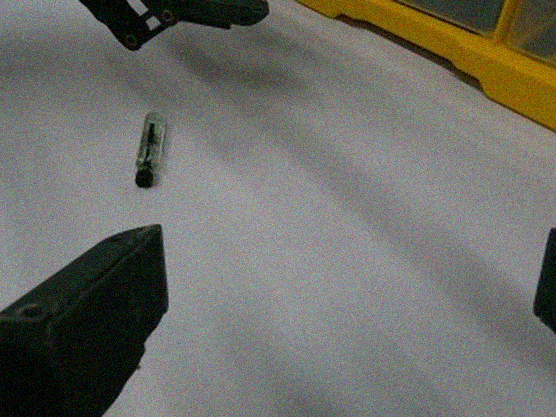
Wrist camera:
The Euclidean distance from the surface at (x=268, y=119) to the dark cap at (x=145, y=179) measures 0.077 m.
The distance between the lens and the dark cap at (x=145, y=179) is 0.195 m.
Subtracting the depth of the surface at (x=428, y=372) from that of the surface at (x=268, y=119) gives 0.099 m.
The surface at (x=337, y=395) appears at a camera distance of 0.124 m.
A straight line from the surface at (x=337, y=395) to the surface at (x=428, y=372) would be 0.032 m long.
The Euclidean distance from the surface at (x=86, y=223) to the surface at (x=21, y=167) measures 0.067 m.
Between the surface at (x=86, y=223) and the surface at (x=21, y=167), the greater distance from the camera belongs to the surface at (x=21, y=167).
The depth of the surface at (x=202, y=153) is 0.211 m.
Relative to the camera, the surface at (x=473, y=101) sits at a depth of 0.213 m.
